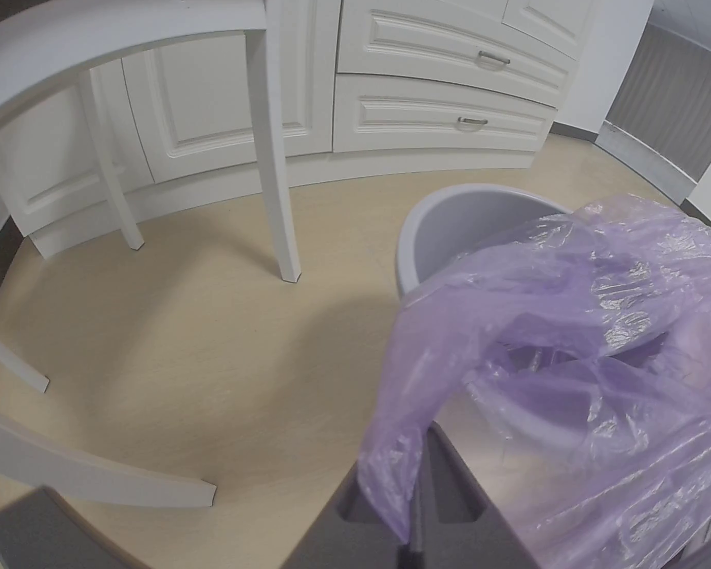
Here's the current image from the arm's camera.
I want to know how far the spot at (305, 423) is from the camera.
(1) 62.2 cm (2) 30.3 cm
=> 2
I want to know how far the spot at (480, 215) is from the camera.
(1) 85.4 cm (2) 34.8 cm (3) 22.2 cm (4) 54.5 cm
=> 3
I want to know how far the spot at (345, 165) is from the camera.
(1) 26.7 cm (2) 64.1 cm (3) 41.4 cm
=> 2
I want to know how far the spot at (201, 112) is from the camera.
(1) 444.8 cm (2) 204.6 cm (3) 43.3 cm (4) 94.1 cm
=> 3
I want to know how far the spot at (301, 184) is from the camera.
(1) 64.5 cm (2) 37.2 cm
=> 1
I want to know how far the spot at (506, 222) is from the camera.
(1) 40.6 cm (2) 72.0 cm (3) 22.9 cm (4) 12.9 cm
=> 3
